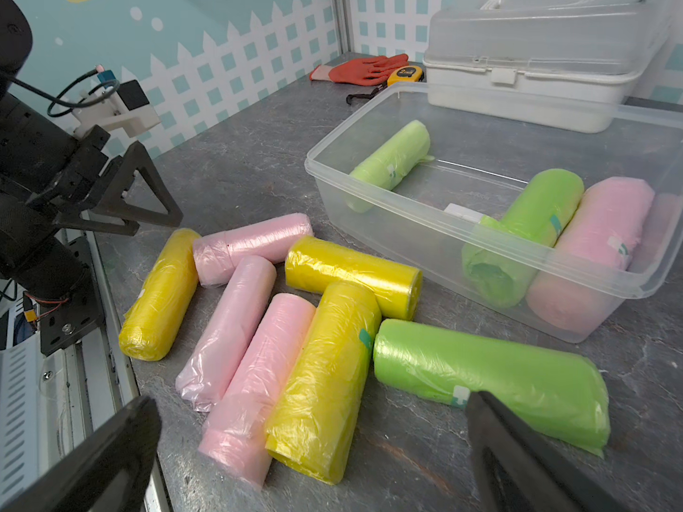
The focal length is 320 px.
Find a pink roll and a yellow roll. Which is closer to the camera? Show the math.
Pink roll: at (204, 377), depth ≈ 25.7 cm
Yellow roll: at (311, 422), depth ≈ 20.9 cm
Compare the depths: 20.9 < 25.7
Closer: yellow roll
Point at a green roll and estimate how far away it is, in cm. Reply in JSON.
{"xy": [440, 363], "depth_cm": 22.7}
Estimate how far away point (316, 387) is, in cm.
22.5
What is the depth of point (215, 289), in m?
0.382
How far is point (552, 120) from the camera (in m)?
0.335
